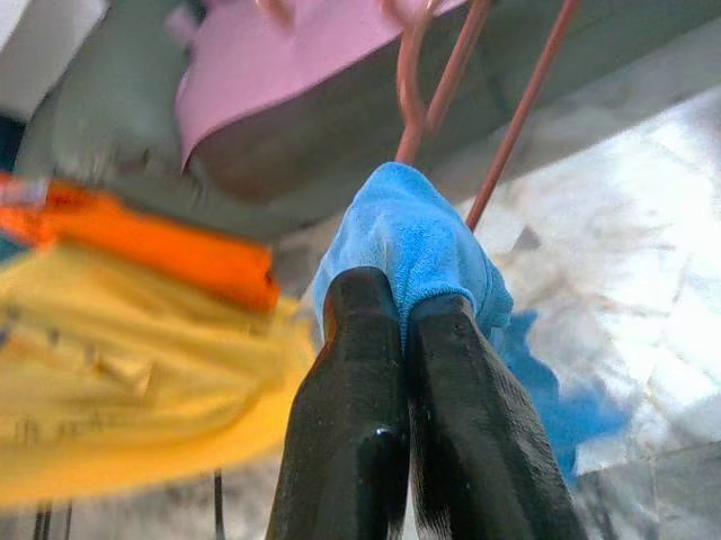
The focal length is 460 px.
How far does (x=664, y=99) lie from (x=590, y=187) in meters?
0.214

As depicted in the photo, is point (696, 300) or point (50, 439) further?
point (696, 300)

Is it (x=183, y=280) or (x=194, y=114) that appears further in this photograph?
(x=194, y=114)

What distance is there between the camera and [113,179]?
86.9 centimetres

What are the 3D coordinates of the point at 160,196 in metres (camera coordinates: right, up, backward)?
(-0.420, 0.154, -0.937)

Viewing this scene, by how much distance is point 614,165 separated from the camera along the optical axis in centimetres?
84.4

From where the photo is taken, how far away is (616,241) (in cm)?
80.0

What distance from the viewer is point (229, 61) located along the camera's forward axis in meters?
0.835

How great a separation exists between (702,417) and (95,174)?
43.47 inches

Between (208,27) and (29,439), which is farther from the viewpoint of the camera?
(208,27)

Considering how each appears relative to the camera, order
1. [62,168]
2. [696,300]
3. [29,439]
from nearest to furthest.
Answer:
1. [29,439]
2. [696,300]
3. [62,168]

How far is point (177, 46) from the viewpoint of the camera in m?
0.945

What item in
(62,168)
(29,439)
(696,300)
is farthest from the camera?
(62,168)

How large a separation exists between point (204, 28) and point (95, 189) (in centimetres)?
40.4

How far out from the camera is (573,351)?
78.0 centimetres

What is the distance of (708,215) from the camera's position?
0.743 metres

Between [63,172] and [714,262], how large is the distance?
116.6 cm

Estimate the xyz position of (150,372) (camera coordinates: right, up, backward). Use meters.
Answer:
(-0.286, -0.139, -0.607)

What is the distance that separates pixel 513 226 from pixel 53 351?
2.587ft

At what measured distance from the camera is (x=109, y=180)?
2.860 ft

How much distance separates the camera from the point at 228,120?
763mm

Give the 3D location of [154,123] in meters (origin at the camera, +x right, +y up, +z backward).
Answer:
(-0.379, 0.270, -0.821)

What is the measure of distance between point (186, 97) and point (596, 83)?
815 mm
